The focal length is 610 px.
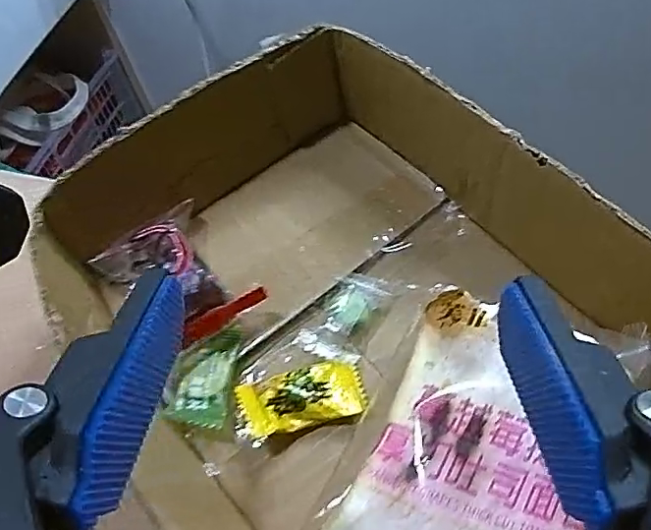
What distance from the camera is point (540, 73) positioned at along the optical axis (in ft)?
2.04

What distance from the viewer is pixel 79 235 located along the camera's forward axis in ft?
0.84

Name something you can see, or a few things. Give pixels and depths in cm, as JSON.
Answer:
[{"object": "green packet", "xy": [204, 387], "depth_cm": 23.6}, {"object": "pink basket", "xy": [66, 107], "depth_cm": 71.0}, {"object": "bagged toast slice", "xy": [459, 501], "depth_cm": 17.6}, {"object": "yellow packet", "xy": [297, 397], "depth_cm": 22.9}, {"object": "small green sweet", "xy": [352, 310], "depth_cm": 25.3}, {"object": "open cardboard box", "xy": [578, 185], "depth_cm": 19.8}]

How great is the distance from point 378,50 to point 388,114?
0.04 m

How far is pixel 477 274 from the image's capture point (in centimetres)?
25.4

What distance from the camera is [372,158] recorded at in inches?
11.37

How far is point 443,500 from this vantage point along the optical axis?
178mm

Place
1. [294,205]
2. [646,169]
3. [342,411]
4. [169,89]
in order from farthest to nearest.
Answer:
1. [169,89]
2. [646,169]
3. [294,205]
4. [342,411]

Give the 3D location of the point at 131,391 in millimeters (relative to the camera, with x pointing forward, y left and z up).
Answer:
(90, 30, -21)

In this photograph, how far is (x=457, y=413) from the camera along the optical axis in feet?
0.61

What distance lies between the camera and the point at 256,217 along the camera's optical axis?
283 mm

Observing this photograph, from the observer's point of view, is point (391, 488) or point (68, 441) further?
point (391, 488)

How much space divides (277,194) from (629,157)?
58.1 cm

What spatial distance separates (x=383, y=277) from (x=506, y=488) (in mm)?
112

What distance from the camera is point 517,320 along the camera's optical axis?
0.351 ft

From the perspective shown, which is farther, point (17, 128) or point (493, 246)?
point (17, 128)

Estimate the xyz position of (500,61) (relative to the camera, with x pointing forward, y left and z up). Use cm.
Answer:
(62.3, -19.5, 22.0)
